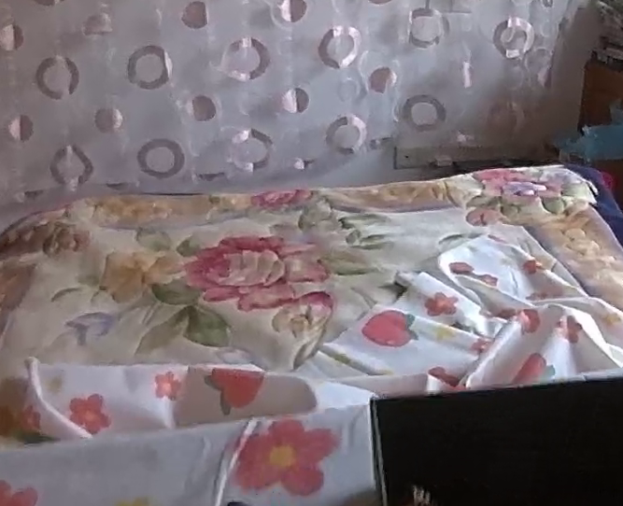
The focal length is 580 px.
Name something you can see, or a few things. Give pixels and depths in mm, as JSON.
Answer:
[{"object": "bed", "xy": [290, 270], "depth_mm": 1031}]

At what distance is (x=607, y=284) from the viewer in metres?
0.907

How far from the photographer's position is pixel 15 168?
1880 mm

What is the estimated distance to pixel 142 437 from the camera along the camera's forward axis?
0.309 metres

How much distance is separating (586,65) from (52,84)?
1944 mm

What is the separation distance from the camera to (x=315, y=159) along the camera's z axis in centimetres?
206.4

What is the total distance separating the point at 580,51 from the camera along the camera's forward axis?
1.960 meters

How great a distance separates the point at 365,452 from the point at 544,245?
2.910 feet

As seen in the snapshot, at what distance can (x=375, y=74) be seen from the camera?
1949 mm

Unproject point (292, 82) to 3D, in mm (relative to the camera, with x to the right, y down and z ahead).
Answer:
(-85, -585, 1930)

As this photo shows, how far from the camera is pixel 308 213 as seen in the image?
1.244 m

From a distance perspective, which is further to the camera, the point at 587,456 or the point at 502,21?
the point at 502,21

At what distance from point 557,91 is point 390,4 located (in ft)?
2.397

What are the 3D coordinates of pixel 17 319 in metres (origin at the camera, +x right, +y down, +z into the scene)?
(-0.501, 0.086, 0.873)

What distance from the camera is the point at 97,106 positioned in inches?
72.95

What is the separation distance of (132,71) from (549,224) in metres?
1.428

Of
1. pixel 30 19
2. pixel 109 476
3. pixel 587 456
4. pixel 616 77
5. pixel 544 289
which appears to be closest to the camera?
pixel 587 456

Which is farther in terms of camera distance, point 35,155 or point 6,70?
point 35,155
